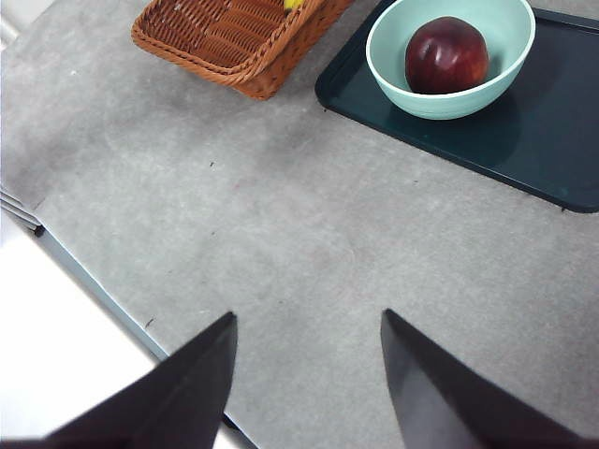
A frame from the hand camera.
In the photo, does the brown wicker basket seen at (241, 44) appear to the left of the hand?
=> Yes.
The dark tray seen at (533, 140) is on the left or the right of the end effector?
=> right
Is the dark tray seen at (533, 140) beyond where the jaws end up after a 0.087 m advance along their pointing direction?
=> Yes.
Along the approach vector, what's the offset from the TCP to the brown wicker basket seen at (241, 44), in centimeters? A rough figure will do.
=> 40
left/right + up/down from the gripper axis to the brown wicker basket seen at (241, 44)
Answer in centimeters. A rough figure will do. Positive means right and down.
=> [-7, -9]
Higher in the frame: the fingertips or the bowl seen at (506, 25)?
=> The bowl seen at (506, 25).
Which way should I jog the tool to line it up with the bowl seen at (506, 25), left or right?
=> right
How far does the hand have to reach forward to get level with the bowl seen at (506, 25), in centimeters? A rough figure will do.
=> 25
